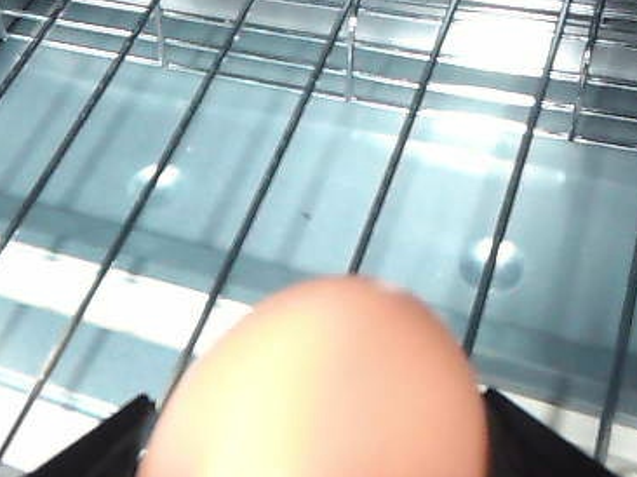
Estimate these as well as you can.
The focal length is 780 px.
**In a straight line, how far is the egg seen at (308,474) from the fingertips (inches)? Digits only.**
1.3

